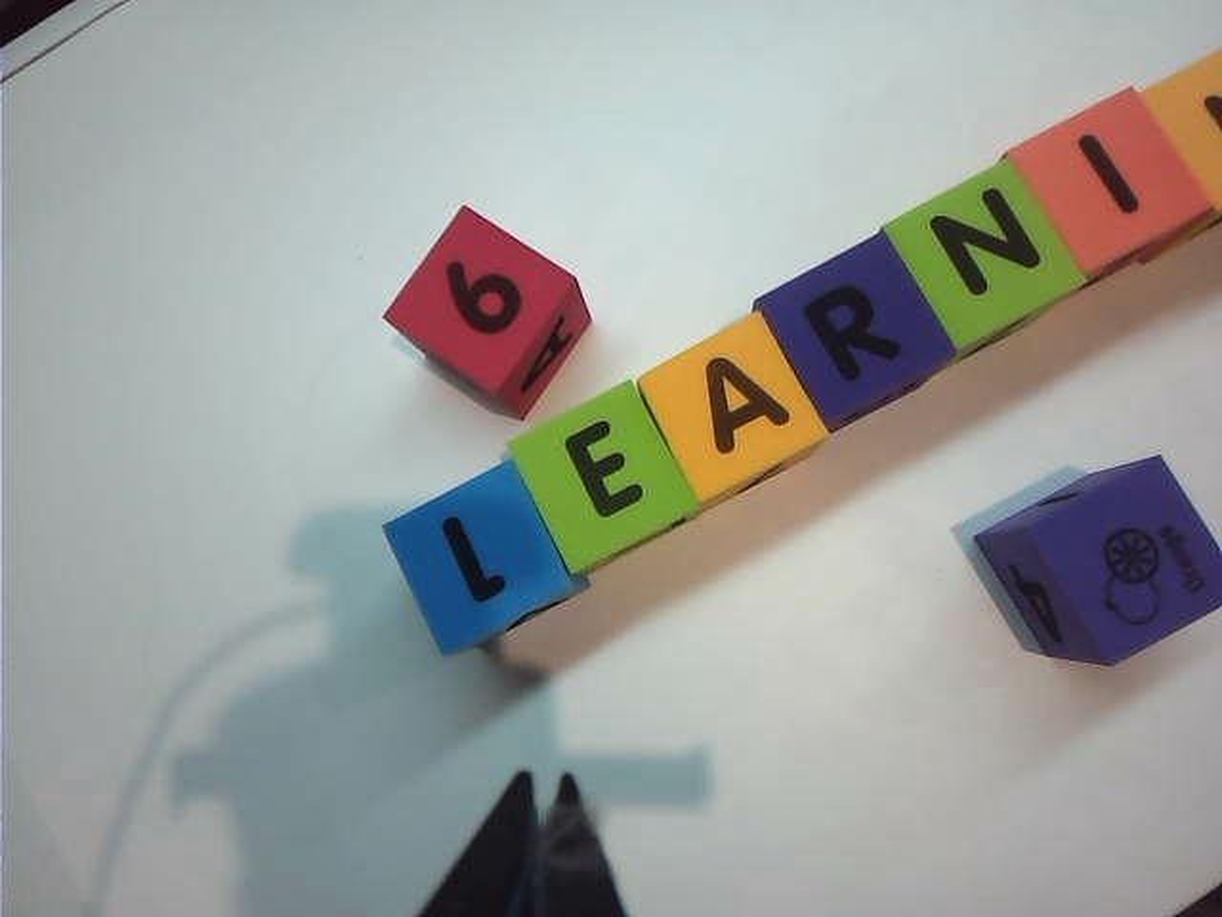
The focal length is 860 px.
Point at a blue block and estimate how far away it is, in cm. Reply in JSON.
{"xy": [478, 554], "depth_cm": 29.4}
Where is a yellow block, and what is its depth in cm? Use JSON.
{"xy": [732, 409], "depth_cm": 29.3}
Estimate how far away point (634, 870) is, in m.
0.33
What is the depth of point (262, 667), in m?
0.35
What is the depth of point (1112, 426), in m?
0.33
